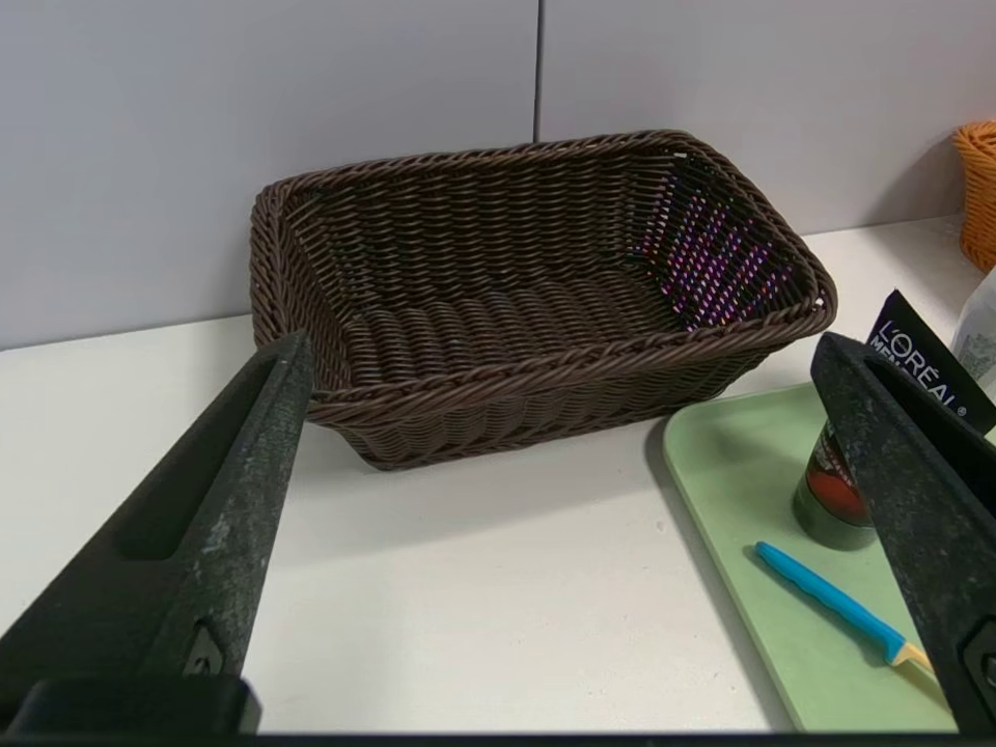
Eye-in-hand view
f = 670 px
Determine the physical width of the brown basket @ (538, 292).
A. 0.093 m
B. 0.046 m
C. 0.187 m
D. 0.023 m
C
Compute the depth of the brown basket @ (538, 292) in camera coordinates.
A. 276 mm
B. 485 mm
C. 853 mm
B
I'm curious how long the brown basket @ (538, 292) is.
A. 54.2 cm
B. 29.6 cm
B
